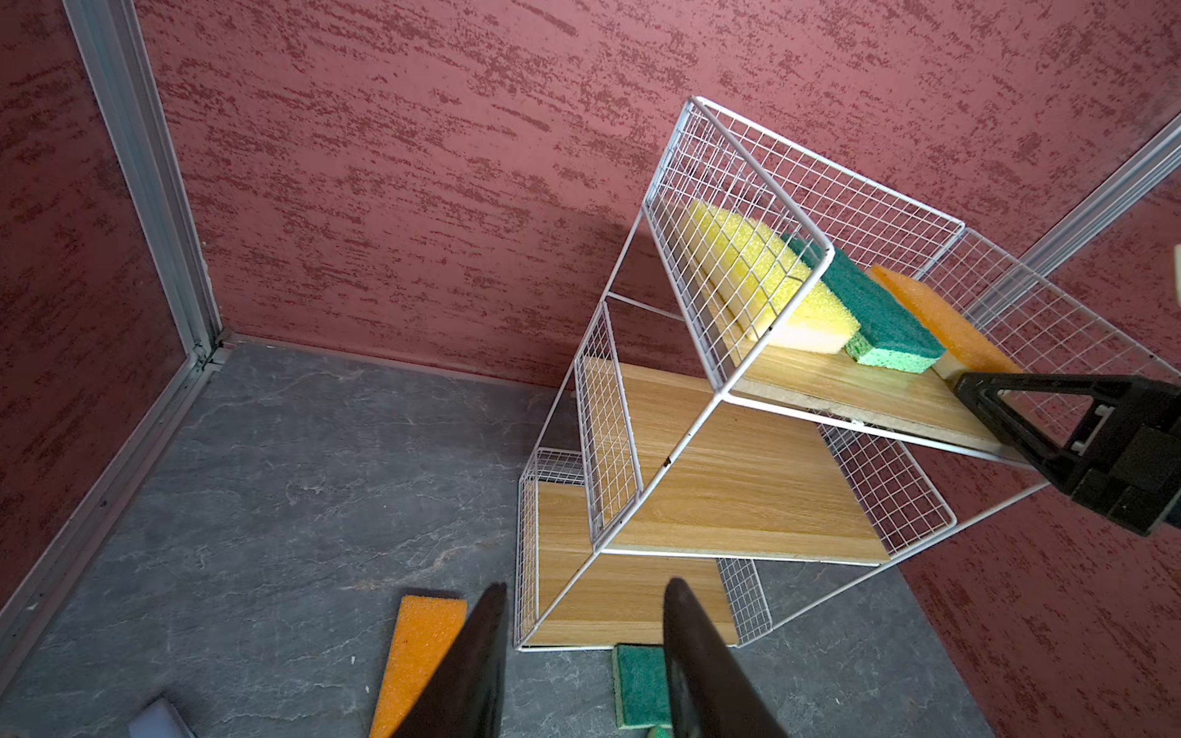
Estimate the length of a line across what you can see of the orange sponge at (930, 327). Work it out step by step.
Physical size ≈ 11.0 cm
Opposite edges: (869, 273), (979, 371)
Apparent size = √((979 - 869)² + (371 - 273)²) = 147 px
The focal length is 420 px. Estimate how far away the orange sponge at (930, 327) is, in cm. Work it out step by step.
Depth = focal length · physical size / apparent size = 420 · 11.0 / 147 = 31.4 cm
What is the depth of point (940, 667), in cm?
64.8
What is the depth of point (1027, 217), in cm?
63.4
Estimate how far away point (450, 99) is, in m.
0.439
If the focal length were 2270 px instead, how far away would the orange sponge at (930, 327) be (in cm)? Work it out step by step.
Depth = focal length · physical size / apparent size = 2270 · 11.0 / 147 = 169.9 cm
